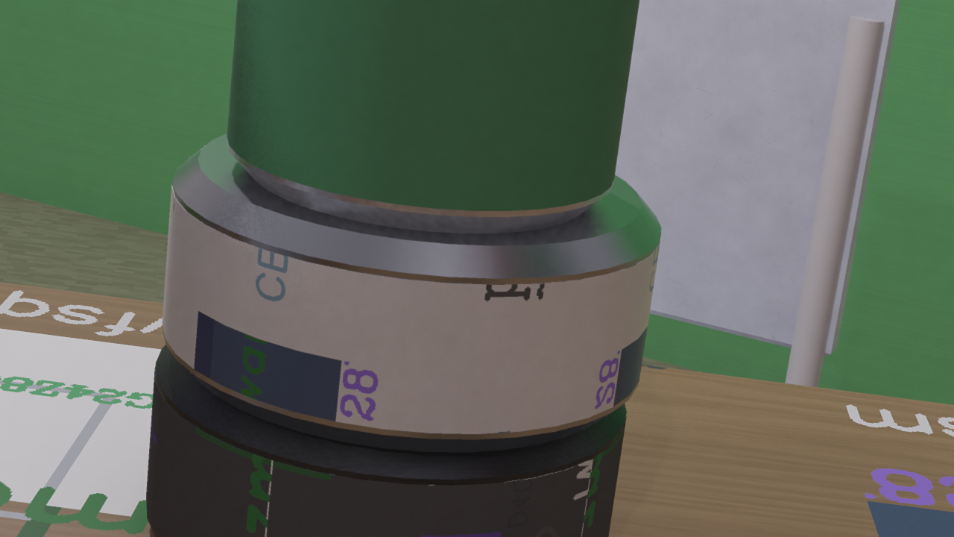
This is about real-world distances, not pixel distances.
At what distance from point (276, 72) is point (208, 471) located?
0.07 metres

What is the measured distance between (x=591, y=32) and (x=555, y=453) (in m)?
0.07

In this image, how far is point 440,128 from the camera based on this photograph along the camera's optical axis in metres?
0.29

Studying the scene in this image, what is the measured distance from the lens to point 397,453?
0.31m

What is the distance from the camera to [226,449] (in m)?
0.31

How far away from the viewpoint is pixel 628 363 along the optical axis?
1.057 ft

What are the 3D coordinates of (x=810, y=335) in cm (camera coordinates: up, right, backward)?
(-5.6, 28.0, -160.7)

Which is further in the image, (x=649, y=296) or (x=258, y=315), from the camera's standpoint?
(x=649, y=296)

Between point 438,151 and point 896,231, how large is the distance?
2.71 m

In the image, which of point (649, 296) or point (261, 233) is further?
point (649, 296)

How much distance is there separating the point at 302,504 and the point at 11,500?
2.83 inches

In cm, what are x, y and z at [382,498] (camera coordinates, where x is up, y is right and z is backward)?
(-3.7, -1.5, -30.6)

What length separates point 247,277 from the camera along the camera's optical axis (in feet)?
0.99

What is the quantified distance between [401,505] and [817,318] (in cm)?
132.9

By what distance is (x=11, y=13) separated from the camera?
3493mm

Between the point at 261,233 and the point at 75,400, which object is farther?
the point at 75,400

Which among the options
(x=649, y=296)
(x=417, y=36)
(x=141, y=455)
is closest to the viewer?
(x=417, y=36)

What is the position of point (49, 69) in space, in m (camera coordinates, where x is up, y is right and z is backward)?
(0.362, -0.780, -3.488)

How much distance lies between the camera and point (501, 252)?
0.30 metres

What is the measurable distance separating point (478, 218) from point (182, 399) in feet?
0.21

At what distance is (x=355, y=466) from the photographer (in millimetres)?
306

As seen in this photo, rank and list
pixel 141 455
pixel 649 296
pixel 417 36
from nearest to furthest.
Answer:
pixel 417 36
pixel 649 296
pixel 141 455

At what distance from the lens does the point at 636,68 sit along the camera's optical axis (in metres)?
1.63
